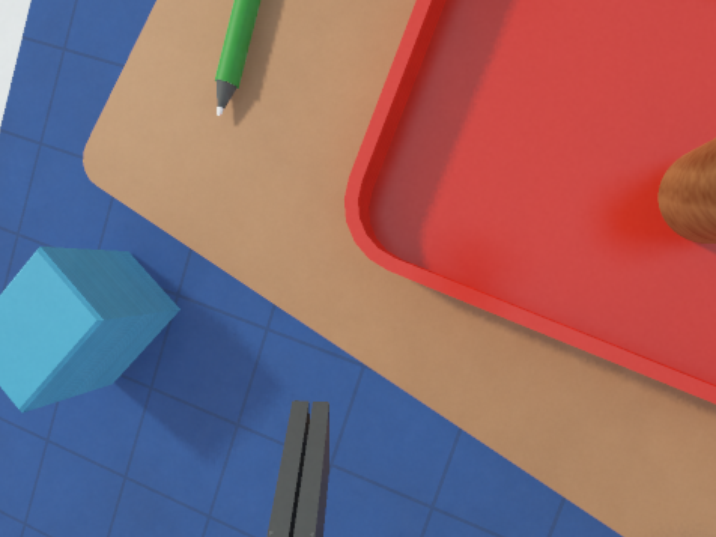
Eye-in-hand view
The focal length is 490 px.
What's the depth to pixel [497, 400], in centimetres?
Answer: 19.5 cm
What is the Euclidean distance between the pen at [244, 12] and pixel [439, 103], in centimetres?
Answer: 9.1 cm
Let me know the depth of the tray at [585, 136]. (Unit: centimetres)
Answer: 18.6 cm
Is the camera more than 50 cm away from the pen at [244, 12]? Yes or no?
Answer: No
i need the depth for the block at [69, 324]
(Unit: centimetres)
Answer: 18.1 cm
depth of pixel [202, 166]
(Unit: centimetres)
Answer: 22.5 cm
